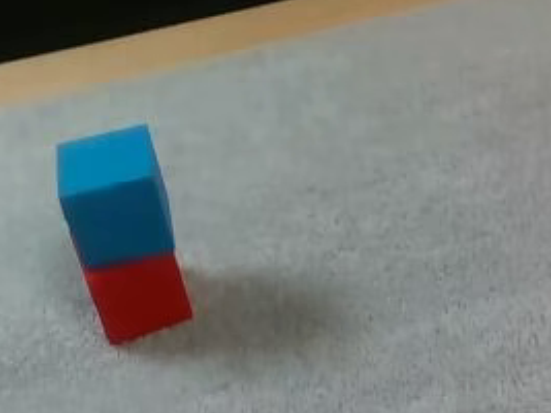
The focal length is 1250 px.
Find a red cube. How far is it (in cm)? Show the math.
Location: (139, 296)
Edges: (96, 307), (181, 278)
Apparent size = √((181 − 96)² + (307 − 278)²) = 90 px
Actual size ≈ 3.7 cm
Distance = focal length × actual size ÷ apparent size = 1250 × 3.7 ÷ 90 = 51.4 cm
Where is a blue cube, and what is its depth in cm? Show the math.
Location: (110, 182)
Edges: (99, 134), (127, 261)
Apparent size = √((127 − 99)² + (261 − 134)²) = 130 px
Actual size ≈ 5.4 cm
Distance = focal length × actual size ÷ apparent size = 1250 × 5.4 ÷ 130 = 51.9 cm
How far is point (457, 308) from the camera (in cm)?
52.5
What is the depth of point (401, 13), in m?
0.70
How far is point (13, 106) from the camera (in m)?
0.70
